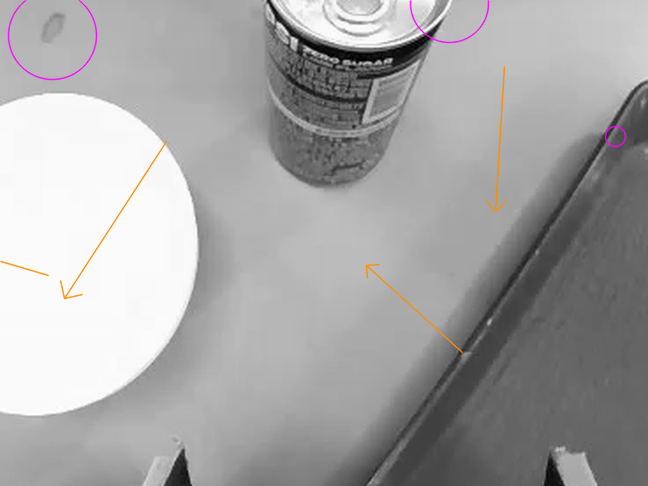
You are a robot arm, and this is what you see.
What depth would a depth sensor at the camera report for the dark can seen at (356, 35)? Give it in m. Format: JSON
{"value_m": 0.159}
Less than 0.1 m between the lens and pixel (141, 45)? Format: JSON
{"value": false}
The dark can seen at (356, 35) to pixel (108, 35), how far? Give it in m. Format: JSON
{"value_m": 0.167}
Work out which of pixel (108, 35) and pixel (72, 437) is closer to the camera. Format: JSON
{"value": "pixel (72, 437)"}
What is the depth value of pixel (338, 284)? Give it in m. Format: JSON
{"value_m": 0.258}
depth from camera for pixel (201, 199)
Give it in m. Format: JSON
{"value_m": 0.262}
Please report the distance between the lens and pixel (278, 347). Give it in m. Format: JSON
{"value_m": 0.250}
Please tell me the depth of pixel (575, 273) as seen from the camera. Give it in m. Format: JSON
{"value_m": 0.263}
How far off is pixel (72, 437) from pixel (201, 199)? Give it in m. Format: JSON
{"value_m": 0.111}
